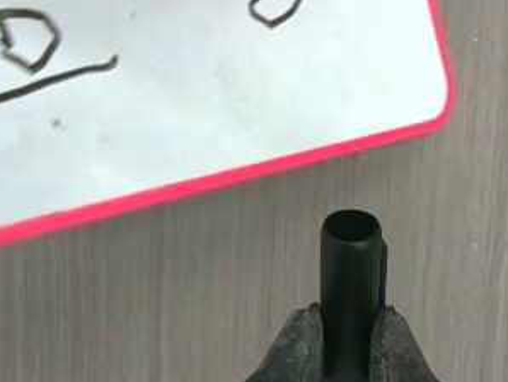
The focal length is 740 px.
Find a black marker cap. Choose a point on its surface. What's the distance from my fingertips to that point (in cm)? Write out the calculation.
Where the fingertips would meet: at (341, 325), depth ~ 14.9 cm
Black marker cap: at (352, 270), depth ~ 12.9 cm
Ahead = object depth - fingertip depth = 12.9 - 14.9 = -2.0 cm
Right of the fingertips ~ 0.2 cm
Down from the fingertips ~ -1.2 cm
Total distance = sqrt(ahead**2 + right**2 + down**2) = sqrt((-2.0)**2 + 0.2**2 + (-1.2)**2) = 2.3 cm
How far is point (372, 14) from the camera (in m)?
0.354
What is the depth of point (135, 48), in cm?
26.9
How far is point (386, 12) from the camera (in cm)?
36.0
